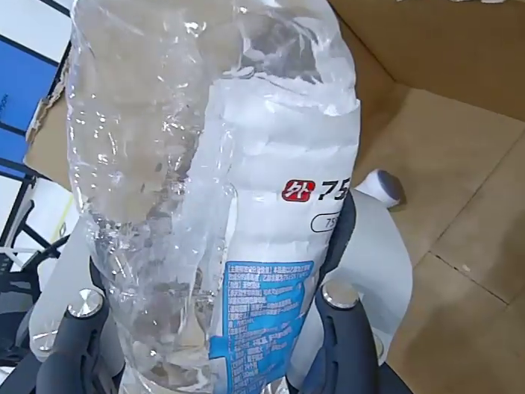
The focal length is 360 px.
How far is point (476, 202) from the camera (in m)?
0.248
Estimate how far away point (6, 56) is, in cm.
365.7
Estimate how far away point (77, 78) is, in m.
0.081
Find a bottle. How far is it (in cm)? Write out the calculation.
Pixel: (215, 107)
Opposite edges: (68, 133), (358, 133)
Size in the image = 358 - 68 = 290 px
True size ≈ 6.8 cm
Depth = focal length × true size / size in the image = 360 × 6.8 / 290 = 8.4 cm
